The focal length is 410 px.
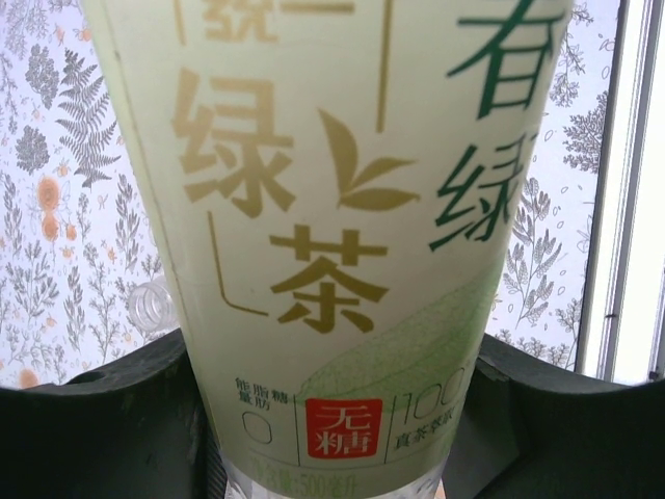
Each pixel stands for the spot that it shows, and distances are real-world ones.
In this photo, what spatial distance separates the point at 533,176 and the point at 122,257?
0.421m

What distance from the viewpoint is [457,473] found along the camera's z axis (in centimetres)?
10.3

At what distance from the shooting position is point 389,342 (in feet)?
0.201

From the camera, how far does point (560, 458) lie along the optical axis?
2.41 inches

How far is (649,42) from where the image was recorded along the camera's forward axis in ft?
0.860

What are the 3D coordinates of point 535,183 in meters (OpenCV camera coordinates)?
(0.151, -0.049, 0.295)

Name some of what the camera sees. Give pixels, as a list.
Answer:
- small clear ring [151, 308]

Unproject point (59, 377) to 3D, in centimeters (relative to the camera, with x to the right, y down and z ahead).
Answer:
(-34.9, 16.6, 52.3)

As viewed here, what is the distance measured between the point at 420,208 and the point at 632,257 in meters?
0.302

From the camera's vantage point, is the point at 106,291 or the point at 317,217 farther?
the point at 106,291

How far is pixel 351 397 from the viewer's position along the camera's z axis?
66 mm

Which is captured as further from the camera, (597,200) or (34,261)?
(34,261)

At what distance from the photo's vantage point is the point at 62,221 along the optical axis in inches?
19.29

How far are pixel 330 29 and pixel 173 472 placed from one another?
8.3 cm

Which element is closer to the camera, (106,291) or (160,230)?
(160,230)

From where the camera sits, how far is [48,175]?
49.2 centimetres

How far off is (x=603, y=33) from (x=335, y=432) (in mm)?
324

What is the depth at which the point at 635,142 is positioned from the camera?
27.0cm
